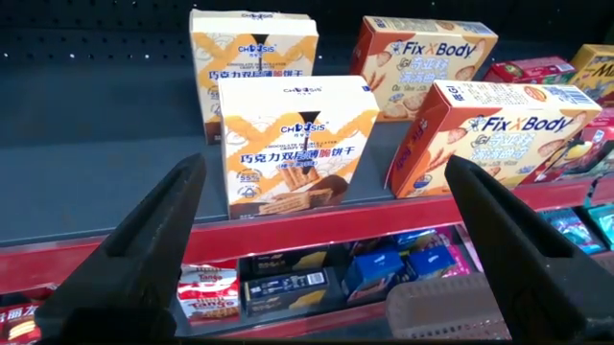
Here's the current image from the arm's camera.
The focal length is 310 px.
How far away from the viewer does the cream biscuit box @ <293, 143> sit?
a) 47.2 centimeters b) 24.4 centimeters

b)

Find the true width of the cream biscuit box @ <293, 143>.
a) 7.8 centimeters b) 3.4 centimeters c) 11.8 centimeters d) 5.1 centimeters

c)

